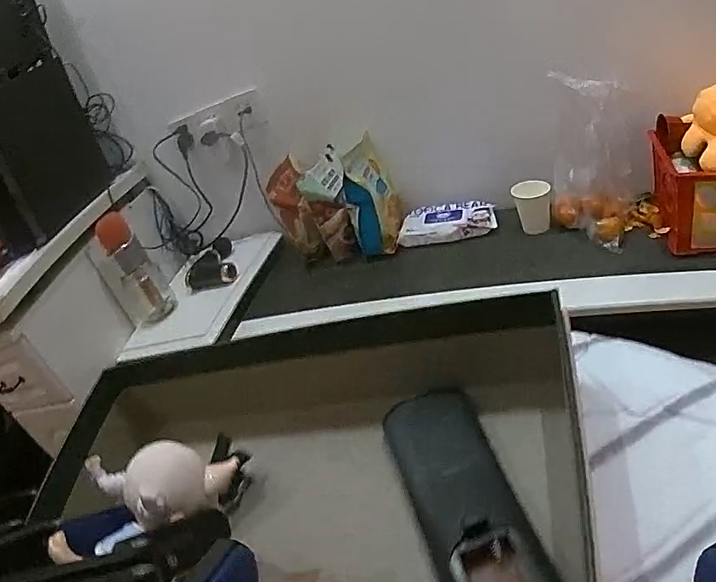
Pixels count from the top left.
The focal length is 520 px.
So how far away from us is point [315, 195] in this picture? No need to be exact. about 1.04 m
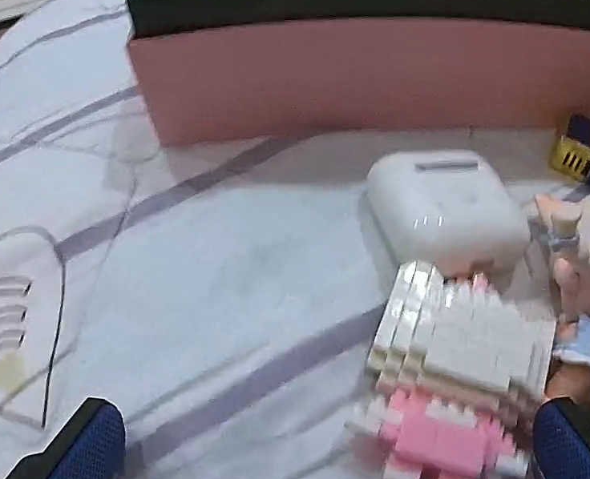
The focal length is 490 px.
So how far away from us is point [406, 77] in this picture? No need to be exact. about 0.15 m
